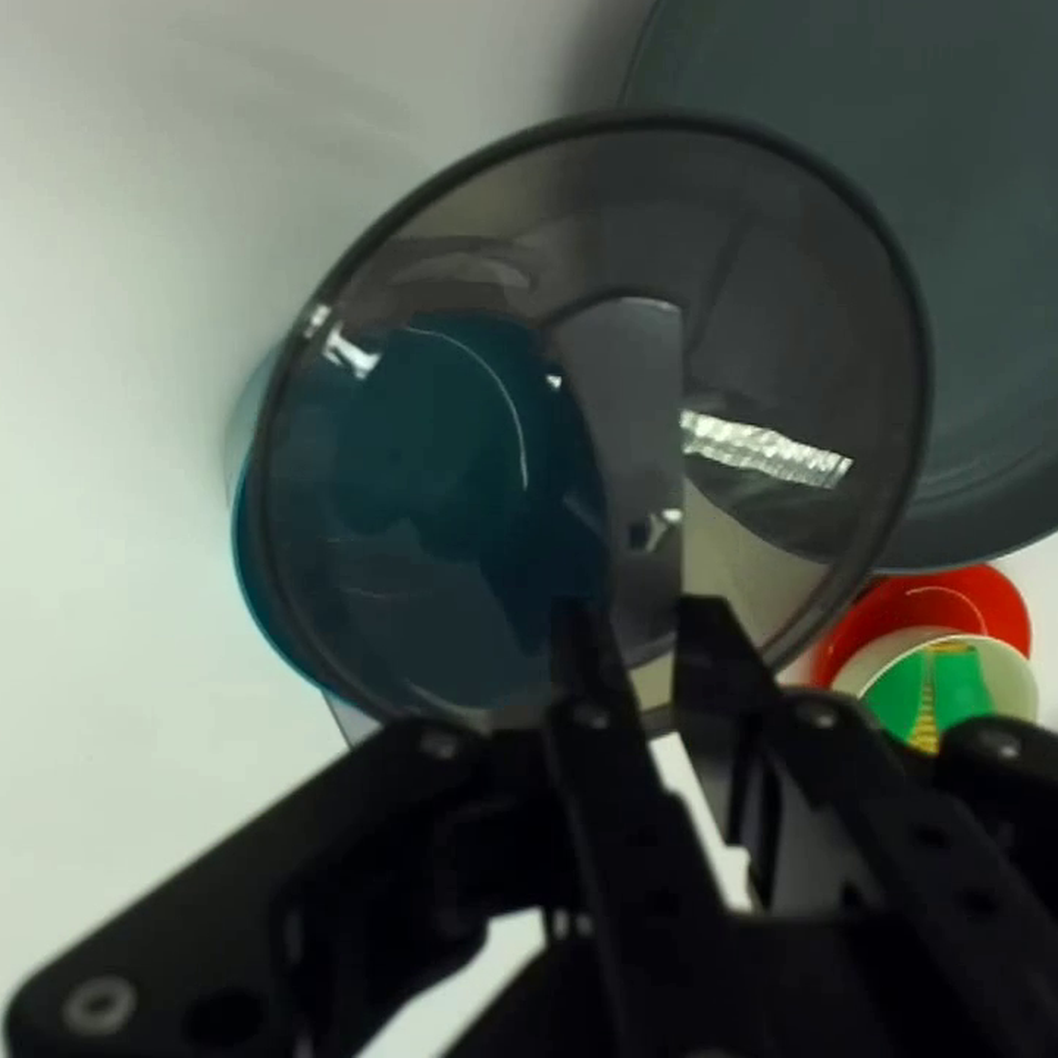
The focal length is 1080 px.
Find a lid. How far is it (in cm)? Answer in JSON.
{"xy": [495, 420], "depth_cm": 18.1}
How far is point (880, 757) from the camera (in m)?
0.118
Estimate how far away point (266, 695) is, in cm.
38.3
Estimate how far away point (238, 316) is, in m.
0.341
